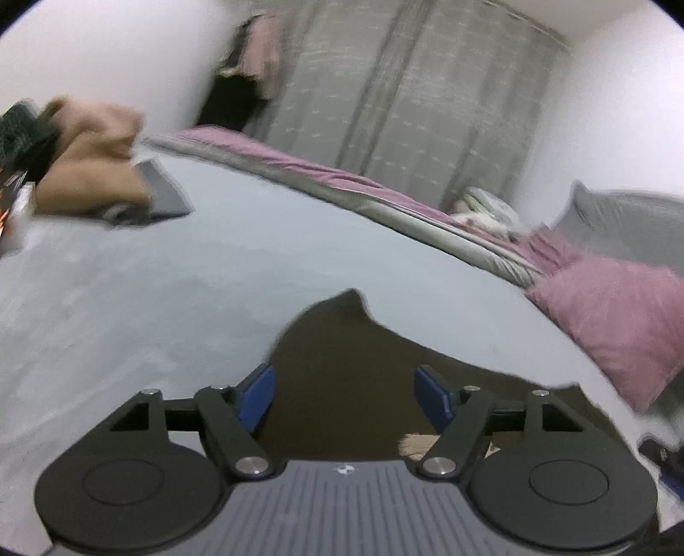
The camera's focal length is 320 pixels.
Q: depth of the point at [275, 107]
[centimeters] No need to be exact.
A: 218 cm
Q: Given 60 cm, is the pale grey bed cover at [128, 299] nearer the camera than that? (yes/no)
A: Yes
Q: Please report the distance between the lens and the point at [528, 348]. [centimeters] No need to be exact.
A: 52 cm
